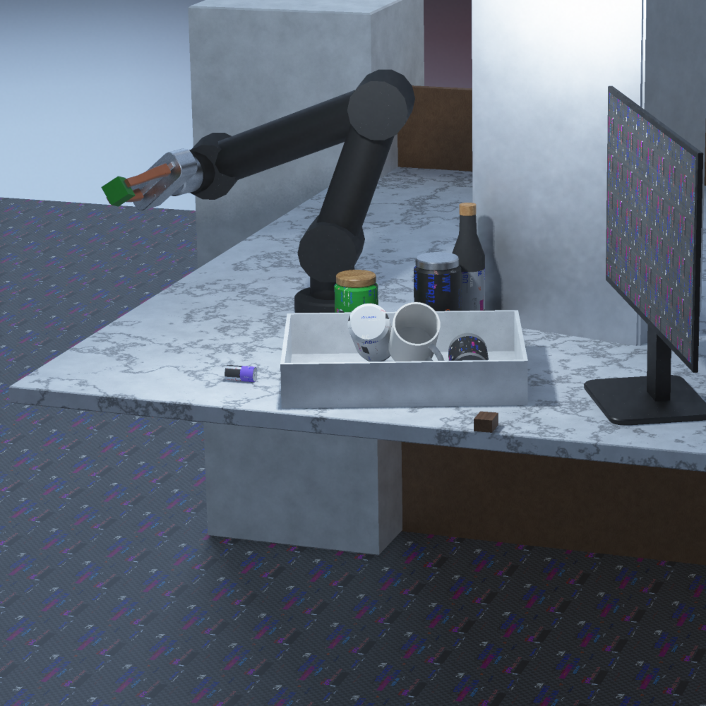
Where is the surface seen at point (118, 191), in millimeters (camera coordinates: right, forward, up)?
(-429, 4496, 296)

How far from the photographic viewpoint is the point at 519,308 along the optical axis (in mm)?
4400

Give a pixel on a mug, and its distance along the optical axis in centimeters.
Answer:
(414, 334), 408.5 centimeters

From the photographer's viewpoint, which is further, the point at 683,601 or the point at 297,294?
the point at 683,601

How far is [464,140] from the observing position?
562.6cm

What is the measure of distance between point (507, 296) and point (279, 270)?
597 mm

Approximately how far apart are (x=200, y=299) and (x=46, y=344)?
2.986 meters

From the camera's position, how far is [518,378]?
3969 mm

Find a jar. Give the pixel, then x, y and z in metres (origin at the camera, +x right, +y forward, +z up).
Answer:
[371, 332], at (0.030, 4.037, 0.034)

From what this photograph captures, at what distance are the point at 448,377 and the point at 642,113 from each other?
20.65 inches

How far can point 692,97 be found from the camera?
432.5 cm

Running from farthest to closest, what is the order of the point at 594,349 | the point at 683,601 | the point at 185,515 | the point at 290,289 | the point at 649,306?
the point at 185,515 > the point at 683,601 > the point at 290,289 > the point at 594,349 > the point at 649,306

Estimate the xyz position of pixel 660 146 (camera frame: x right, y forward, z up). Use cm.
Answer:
(47.5, 379.4, 31.9)

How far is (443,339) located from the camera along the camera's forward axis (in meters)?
4.257

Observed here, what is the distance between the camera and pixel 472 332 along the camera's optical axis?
4.253 meters

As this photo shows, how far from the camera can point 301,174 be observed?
220.44 inches

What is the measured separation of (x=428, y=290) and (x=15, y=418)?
9.245ft

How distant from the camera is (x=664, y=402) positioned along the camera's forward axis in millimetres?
3948

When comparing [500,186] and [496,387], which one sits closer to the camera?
[496,387]
